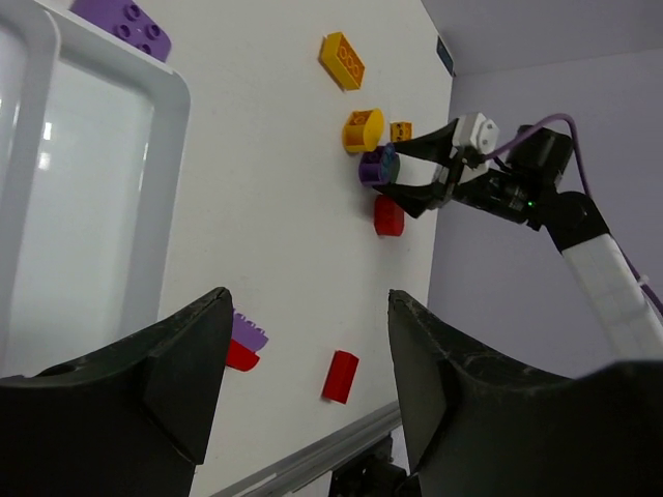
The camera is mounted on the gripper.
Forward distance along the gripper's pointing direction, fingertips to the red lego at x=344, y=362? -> About 5.9 in, forward only.
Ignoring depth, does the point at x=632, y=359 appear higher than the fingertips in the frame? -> No.
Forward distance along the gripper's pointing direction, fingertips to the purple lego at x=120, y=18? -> About 7.6 in, forward only.
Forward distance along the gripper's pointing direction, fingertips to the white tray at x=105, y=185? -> About 4.9 in, forward only.
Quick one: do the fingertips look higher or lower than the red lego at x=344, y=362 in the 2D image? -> In the 2D image, the fingertips appear higher than the red lego at x=344, y=362.
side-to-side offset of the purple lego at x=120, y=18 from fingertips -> That's 4.9 in left.
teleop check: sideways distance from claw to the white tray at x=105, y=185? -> From here, 5.7 in left.
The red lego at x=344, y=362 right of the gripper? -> Yes.
